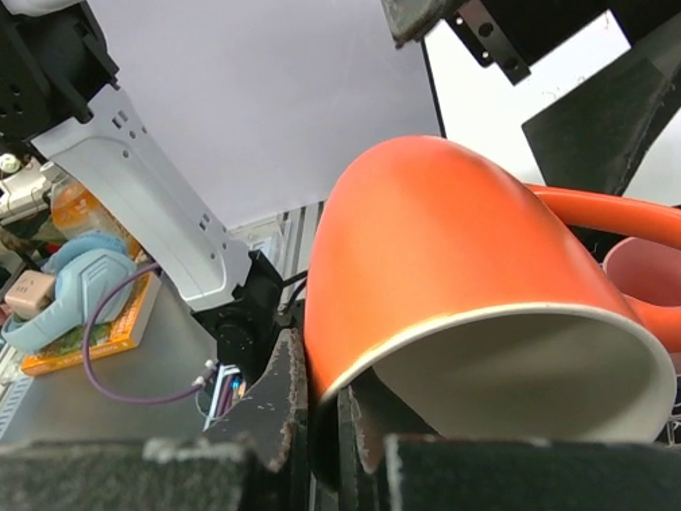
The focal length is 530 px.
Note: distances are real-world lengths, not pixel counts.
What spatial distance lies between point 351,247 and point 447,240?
2.5cm

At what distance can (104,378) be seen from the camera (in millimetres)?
697

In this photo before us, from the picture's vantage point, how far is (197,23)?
25.59 inches

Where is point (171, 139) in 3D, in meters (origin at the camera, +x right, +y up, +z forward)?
(-0.241, 0.165, 0.755)

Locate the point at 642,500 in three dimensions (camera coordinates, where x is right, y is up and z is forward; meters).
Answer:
(0.018, -0.015, 0.031)

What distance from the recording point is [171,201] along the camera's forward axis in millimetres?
418

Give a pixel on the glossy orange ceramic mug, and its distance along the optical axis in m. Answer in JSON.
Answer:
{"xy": [461, 270], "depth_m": 0.103}

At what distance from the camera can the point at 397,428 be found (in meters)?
0.081

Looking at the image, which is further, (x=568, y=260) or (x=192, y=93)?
(x=192, y=93)

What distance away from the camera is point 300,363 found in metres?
0.116

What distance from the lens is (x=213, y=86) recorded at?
0.703m

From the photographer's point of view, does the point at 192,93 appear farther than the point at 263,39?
Yes

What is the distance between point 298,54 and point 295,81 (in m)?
0.035

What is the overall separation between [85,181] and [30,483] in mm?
399

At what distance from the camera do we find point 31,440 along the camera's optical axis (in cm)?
65.7

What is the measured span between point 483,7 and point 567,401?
15.6 centimetres

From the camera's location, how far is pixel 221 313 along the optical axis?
1.558ft

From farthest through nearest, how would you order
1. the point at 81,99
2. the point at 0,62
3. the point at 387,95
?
the point at 387,95 → the point at 81,99 → the point at 0,62
